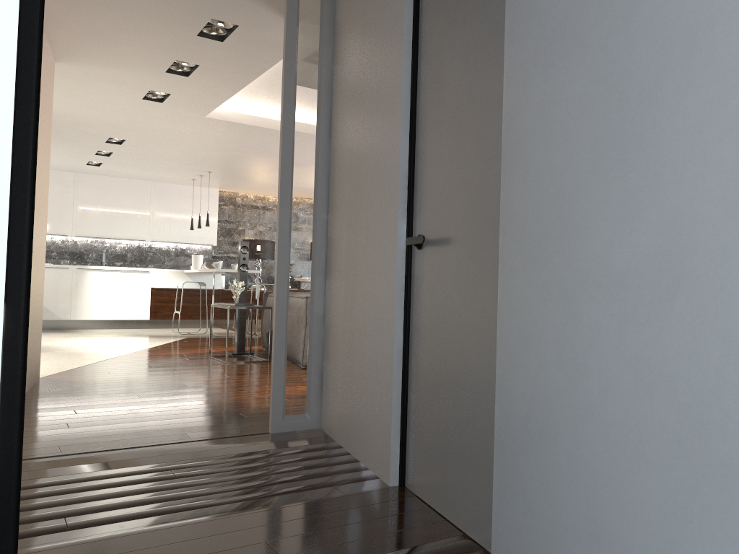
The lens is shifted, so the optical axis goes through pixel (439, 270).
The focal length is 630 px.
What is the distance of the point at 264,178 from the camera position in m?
10.2

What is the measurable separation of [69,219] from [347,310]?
29.4 feet

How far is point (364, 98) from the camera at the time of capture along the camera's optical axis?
301cm

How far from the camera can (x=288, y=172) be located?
11.2ft

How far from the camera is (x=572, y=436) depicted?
1.18 m

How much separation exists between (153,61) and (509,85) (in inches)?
175

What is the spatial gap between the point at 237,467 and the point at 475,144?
5.60 ft

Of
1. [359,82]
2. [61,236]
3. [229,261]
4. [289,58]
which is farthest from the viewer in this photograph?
[229,261]

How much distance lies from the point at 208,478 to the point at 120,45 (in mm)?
3548

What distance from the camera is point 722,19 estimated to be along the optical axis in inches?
35.7

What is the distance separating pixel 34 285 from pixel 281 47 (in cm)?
243

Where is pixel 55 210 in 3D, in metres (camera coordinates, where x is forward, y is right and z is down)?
(10.04, -6.06, -0.94)

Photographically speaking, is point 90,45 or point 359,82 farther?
point 90,45

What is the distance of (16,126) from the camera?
90 centimetres

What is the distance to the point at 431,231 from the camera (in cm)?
237

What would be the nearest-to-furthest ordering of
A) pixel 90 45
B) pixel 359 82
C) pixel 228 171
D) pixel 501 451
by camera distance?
pixel 501 451, pixel 359 82, pixel 90 45, pixel 228 171

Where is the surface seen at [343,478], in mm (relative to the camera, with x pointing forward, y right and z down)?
(2593, -391, 849)

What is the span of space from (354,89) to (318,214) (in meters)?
0.73

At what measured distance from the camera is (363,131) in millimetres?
3002

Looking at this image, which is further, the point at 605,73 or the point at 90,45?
the point at 90,45

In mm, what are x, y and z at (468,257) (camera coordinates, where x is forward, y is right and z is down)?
(2095, 95, -45)

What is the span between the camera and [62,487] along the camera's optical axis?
2.38 metres
